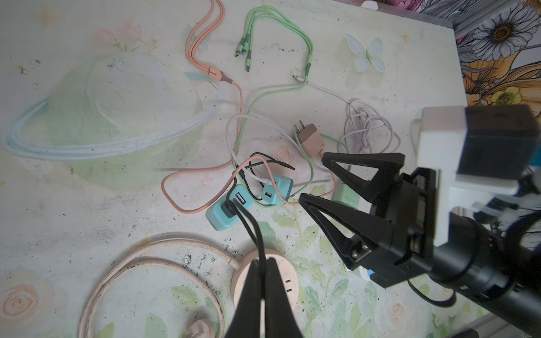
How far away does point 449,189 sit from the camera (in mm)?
145

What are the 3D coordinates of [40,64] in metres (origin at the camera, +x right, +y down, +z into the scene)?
(-0.299, -0.123, 0.253)

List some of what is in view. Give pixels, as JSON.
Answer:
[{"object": "black cable", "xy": [259, 235]}]

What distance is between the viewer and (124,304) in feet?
0.820

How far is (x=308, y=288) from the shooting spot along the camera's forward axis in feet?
1.073

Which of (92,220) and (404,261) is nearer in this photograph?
(404,261)

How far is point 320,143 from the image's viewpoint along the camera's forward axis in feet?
1.103

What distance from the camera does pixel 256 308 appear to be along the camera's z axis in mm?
65

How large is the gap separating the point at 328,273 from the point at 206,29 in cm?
45.2

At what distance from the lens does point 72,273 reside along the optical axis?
0.238 metres

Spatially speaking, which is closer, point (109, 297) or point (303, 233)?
point (109, 297)

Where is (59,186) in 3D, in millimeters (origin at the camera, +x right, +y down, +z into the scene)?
(-262, 28, 244)

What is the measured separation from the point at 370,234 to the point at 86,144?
351 millimetres

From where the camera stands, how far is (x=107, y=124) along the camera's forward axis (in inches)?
10.52

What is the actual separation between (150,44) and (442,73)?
0.687m

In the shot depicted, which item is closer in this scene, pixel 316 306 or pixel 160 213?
pixel 160 213

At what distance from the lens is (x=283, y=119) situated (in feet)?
1.147

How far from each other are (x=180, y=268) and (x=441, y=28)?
0.829m
